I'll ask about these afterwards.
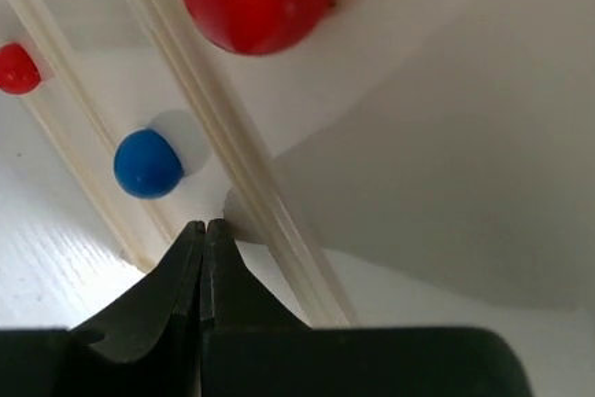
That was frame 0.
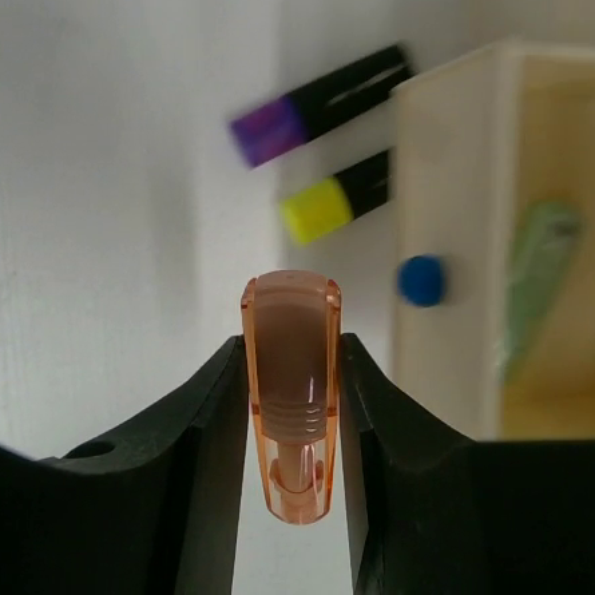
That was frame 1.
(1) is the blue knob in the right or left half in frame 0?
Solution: Left
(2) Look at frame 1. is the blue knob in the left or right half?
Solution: Right
